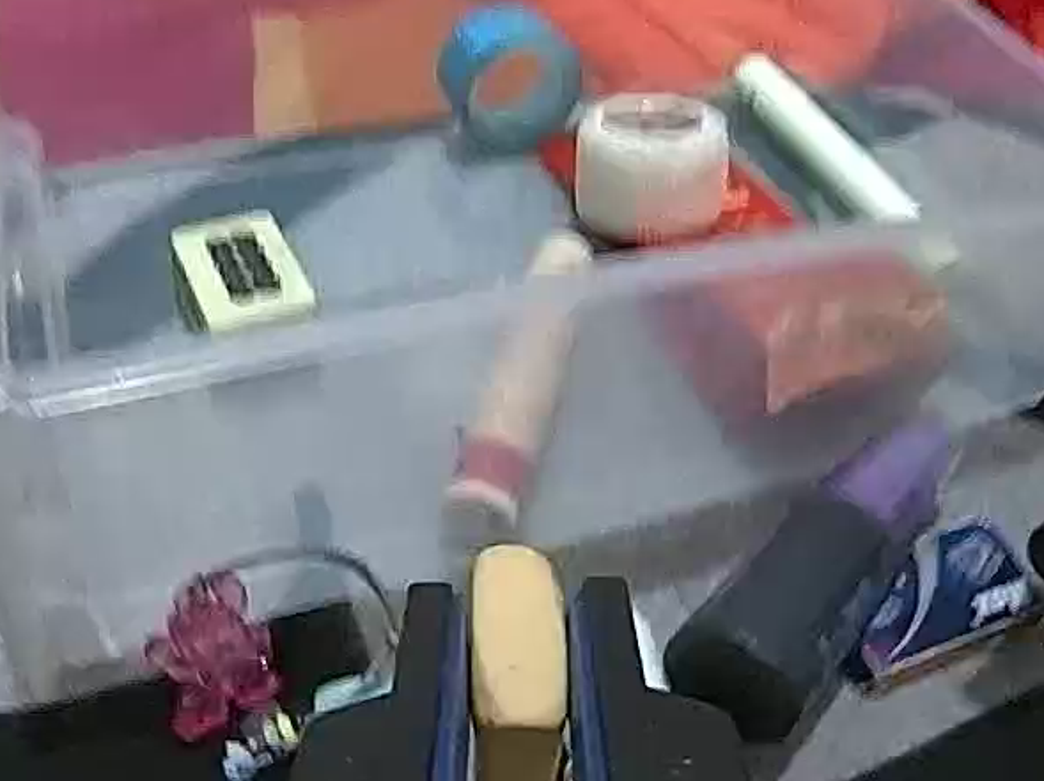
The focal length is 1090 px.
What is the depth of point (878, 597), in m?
0.18
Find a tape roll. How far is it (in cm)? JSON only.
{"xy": [646, 153], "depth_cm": 25.7}
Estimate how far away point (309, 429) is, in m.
0.16
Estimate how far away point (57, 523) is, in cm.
14.7
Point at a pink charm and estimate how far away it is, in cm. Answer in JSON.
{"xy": [222, 665], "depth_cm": 17.3}
